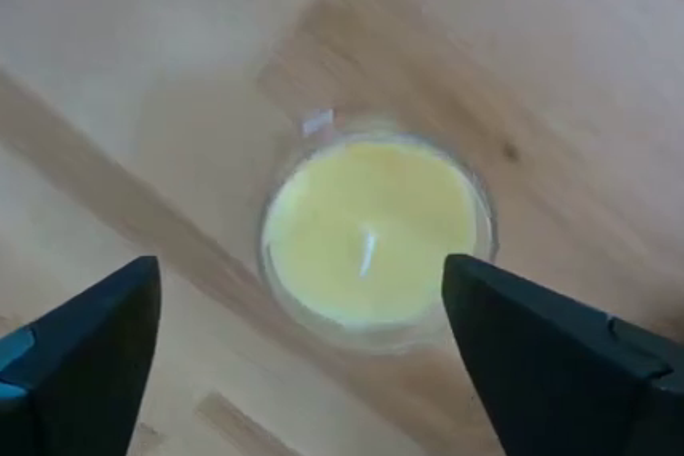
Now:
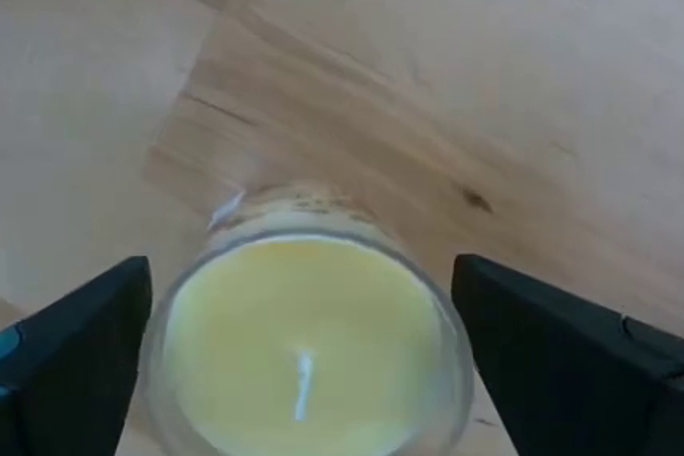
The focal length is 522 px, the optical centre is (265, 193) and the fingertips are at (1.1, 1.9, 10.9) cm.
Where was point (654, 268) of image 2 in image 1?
[634, 233]
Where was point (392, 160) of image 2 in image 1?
[453, 109]
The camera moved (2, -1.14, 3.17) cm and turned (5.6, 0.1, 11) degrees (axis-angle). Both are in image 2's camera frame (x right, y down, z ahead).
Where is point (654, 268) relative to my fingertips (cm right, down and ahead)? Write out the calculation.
Same point in image 1: (634, 233)
Lens distortion: small
With the camera's turn undone = (634, 233) rotated by (-5.6, -0.1, -11) degrees = (640, 213)
Shift in y = 213 − 268 = -55 px
Pixels from centre = 213 − 193 = 20 px
Depth = (focal length × move down − pixels from centre × move ahead) / shift = (522 × (-1.14) − 20 × 3.17) / (-55) = (-595.08 − 63.4) / (-55) = -658.48 / (-55) = 12.0 cm
Right of the camera ≈ 9.1 cm
Down from the camera ≈ 1.7 cm
Offset = (right, down, depth) − fingertips = (9.1, 1.7, 12.0) − (1.1, 1.9, 10.9) = (8.0, -0.2, 1.1) cm
Would the fingertips close on that exact spot? no
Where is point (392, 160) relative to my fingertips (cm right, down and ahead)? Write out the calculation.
Same point in image 1: (453, 109)
Lens distortion: small
With the camera's turn undone = (453, 109) rotated by (-5.6, -0.1, -11) degrees = (435, 127)
Shift in x = 435 − 392 = 43 px
Pixels from centre = 435 − 265 = 170 px
Depth = (focal length × move right − pixels from centre × move ahead) / shift = (522 × 2 − 170 × 3.17) / 43 = (1044 − 538.9) / 43 = 505.1 / 43 = 11.7 cm
Right of the camera = (x − centre x) × depth / focal length = (392 − 265) × 11.7 / 522 = 2.8 cm
Down from the camera = (y − centre y) × depth / focal length = (160 − 193) × 11.7 / 522 = -0.7 cm
Offset = (right, down, depth) − fingertips = (2.8, -0.7, 11.7) − (1.1, 1.9, 10.9) = (1.7, -2.6, 0.8) cm
Would the fingertips close on that exact spot? no
